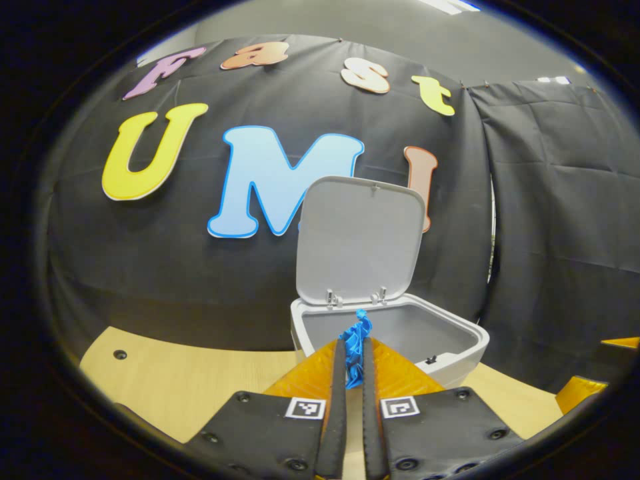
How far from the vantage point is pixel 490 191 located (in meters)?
0.75

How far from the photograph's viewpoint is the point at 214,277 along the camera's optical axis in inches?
19.52

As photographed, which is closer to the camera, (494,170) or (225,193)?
(225,193)

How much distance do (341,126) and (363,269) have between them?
0.49 m

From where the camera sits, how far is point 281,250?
0.54 meters

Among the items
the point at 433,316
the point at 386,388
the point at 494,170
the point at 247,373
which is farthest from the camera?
the point at 494,170

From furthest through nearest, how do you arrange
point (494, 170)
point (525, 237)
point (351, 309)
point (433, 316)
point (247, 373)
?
point (494, 170) → point (525, 237) → point (247, 373) → point (351, 309) → point (433, 316)

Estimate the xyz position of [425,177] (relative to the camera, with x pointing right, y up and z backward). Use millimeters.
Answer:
(364, 260, -660)

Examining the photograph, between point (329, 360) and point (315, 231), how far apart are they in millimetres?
209

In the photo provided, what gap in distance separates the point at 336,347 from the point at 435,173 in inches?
31.33

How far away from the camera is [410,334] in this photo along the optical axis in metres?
0.29

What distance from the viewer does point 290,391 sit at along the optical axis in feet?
0.22

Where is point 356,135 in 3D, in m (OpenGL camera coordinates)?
(0.099, 0.360, -0.569)

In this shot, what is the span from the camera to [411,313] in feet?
0.96

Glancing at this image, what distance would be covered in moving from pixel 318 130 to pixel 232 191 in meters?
0.30

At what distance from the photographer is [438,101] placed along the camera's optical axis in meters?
0.67

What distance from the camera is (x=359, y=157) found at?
580mm

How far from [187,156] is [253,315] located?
1.683 feet

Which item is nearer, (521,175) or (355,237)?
(355,237)

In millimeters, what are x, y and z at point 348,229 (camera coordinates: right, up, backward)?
(40, 17, -300)

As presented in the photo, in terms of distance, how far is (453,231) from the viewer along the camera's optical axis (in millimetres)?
727

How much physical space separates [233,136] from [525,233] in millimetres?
1109

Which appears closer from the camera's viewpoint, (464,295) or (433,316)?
(433,316)
